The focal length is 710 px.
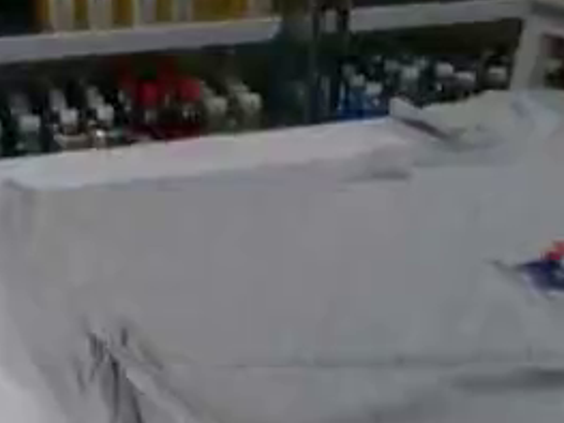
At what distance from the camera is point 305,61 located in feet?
4.411

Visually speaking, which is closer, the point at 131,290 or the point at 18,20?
the point at 131,290

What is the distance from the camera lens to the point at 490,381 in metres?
0.328

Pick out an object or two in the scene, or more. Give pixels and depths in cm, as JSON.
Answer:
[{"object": "shirt", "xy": [410, 297], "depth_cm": 38.8}]

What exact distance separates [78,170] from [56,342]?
0.219 meters

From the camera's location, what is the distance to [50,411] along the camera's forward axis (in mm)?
280

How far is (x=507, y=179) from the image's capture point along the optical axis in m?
0.539

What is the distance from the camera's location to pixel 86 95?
1.364 m

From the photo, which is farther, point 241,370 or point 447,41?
point 447,41

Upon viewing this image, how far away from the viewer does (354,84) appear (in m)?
1.551

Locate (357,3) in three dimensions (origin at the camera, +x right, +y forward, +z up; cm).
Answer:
(12.8, 143.2, 38.5)

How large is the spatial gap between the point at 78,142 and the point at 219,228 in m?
0.906

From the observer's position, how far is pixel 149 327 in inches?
13.45

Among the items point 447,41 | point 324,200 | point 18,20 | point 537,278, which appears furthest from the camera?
point 447,41

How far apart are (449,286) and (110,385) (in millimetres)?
197

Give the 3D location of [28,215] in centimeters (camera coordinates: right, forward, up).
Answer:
(-16.5, 44.4, -0.2)

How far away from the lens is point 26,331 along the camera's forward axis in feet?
1.081

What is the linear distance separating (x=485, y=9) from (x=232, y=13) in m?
0.497
